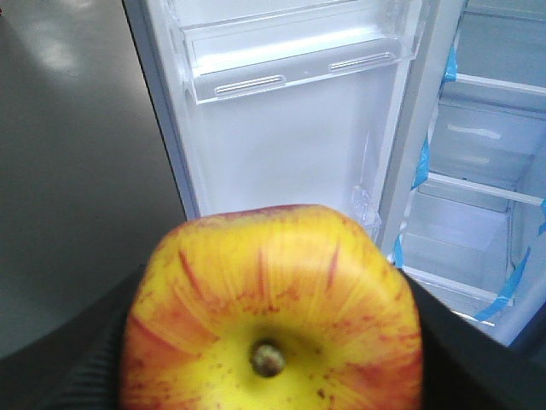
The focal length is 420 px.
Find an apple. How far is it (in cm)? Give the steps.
Position in the image: (273, 316)
Endpoints: (131, 307), (415, 307)
Size in pixels = 415 − 131 = 284 px
Physical size ≈ 5.9 cm
Depth = focal length × physical size ÷ size in pixels = 420 × 5.9 ÷ 284 = 8.7 cm
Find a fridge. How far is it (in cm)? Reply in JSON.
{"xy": [477, 206], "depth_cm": 130.1}
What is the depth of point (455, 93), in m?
1.172
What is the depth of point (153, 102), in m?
0.521
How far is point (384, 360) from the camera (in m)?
0.082
